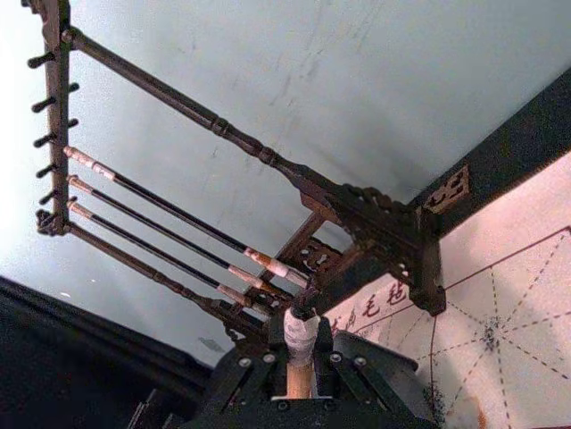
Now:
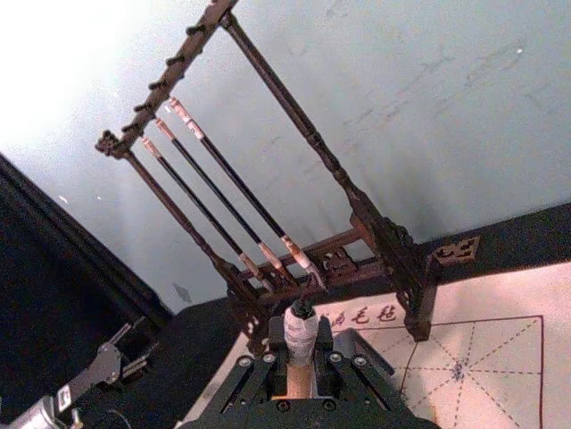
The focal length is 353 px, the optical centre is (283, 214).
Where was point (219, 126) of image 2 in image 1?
[157, 162]
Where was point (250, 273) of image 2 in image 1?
[238, 304]
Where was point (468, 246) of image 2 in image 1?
[459, 180]
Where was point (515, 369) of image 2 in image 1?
[560, 311]
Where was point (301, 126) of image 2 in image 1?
[198, 119]
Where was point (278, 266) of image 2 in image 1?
[260, 285]
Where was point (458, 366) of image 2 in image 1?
[488, 332]
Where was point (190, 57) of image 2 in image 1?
[62, 96]
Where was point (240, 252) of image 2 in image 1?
[216, 284]
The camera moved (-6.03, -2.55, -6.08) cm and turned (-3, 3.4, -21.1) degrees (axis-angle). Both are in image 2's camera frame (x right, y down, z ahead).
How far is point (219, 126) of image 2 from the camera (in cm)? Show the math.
In image 1: (157, 162)
Lens distortion: small
Without the rotation = (157, 162) rotated by (3, -3.4, 21.1) degrees = (163, 95)
Parallax in x = 163 - 219 = -56 px
Pixels from centre = 163 - 283 = -120 px
Depth = (focal length * move right - pixels from centre * move ahead) / parallax = (353 * (-6.03) - (-120) * (-6.08)) / (-56) = (-2128.59 - 729.6) / (-56) = -2858.19 / (-56) = 51.0 cm
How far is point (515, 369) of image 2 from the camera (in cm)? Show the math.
In image 1: (560, 311)
Lens distortion: small
Without the rotation = (560, 311) rotated by (3, -3.4, 21.1) degrees = (477, 372)
Parallax in x = 477 - 515 = -38 px
Pixels from centre = 477 - 283 = 194 px
Depth = (focal length * move right - pixels from centre * move ahead) / parallax = (353 * (-6.03) - 194 * (-6.08)) / (-38) = (-2128.59 - (-1179.52)) / (-38) = -949.07 / (-38) = 25.0 cm
